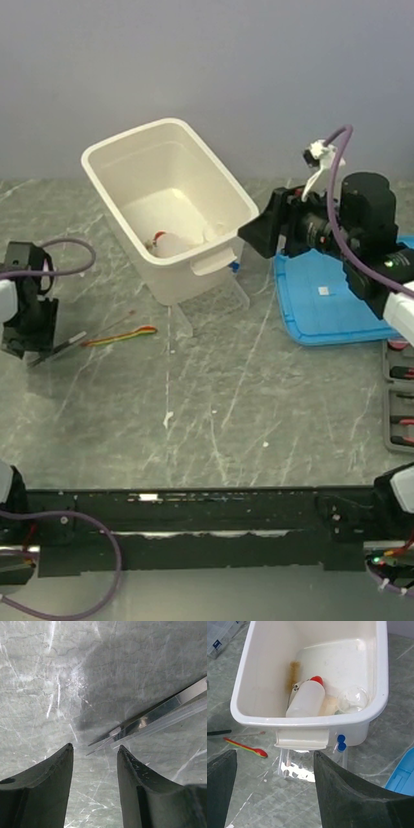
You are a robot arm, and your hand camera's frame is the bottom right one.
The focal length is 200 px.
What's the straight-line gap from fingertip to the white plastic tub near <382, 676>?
About 7.2 in

